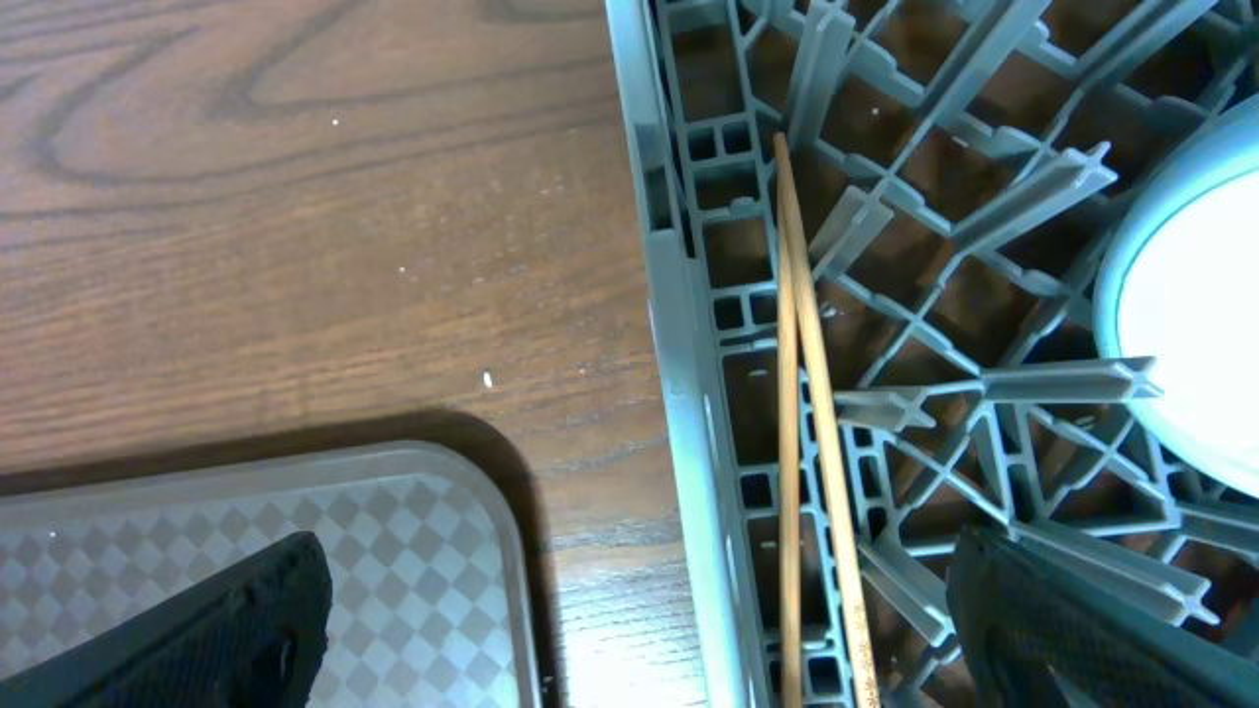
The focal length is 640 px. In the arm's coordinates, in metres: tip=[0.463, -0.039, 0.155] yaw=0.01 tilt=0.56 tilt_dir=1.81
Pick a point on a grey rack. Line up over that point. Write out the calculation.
Grey rack: pixel (964, 415)
Going straight down, the gripper lands at: (685, 485)
Gap right in the image: about 0.101 m
Gap up in the image: about 0.027 m
Image right, in the arm's axes = (cos(yaw), sin(yaw)) = (cos(0.01), sin(0.01)) = (1.000, 0.010)
Image up, in the arm's axes = (-sin(yaw), cos(yaw)) = (-0.010, 1.000)
Move = gap right * image right + gap up * image up = 0.101 * (1.000, 0.010) + 0.027 * (-0.010, 1.000) = (0.101, 0.028) m
Target = tip + move = (0.463, -0.039) + (0.101, 0.028) = (0.564, -0.011) m
Length of the move = sqrt(0.101^2 + 0.028^2) = 0.105 m
Lined up before moving (within 0.02 m)? 0.105 >= 0.02, so no
